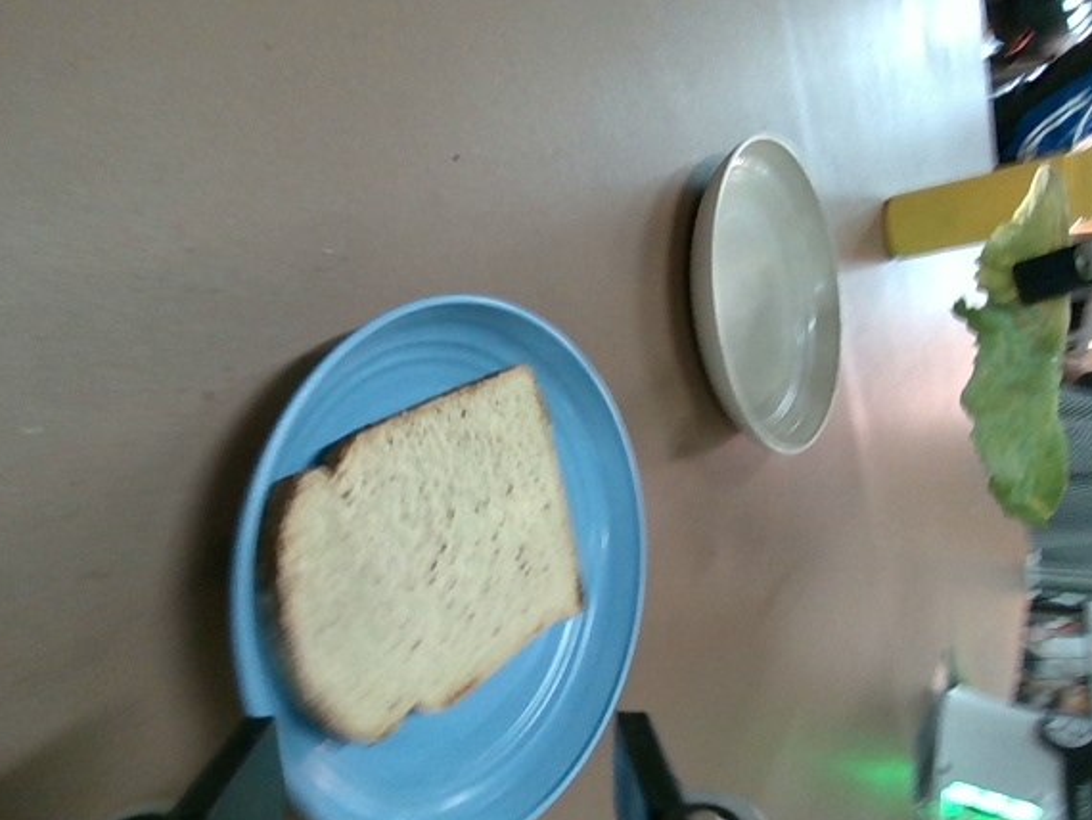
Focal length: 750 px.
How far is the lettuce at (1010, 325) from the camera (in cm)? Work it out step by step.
Physical size ≈ 20.0 cm
Edges: (1010, 221), (1010, 514)
Apparent size = 514 − 221 = 293 px
Depth = focal length × physical size / apparent size = 750 × 20.0 / 293 = 51.2 cm
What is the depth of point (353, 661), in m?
0.241
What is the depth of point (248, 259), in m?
0.236
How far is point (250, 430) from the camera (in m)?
0.237
